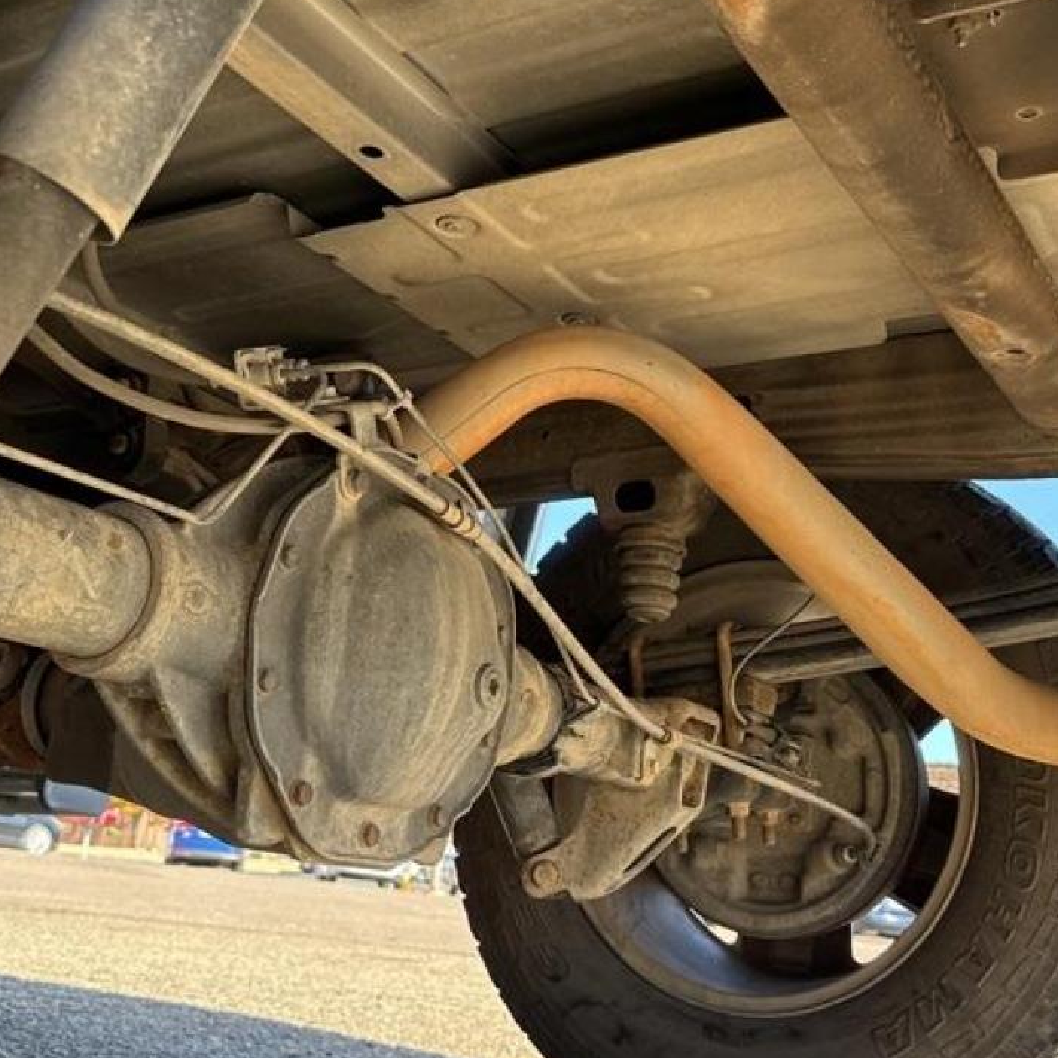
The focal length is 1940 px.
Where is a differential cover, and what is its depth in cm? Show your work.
Location: (375, 671)
Endpoints: (354, 470), (384, 860)
Size in pixels = sqrt((384 - 354)**2 + (860 - 470)**2) = 391 px
Physical size ~ 29.6 cm
Distance from the camera = focal length * physical size / size in pixels = 1940 * 29.6 / 391 = 146.9 cm
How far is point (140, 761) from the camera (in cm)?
144.7
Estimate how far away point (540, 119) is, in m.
1.48
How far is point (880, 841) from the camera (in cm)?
197.6
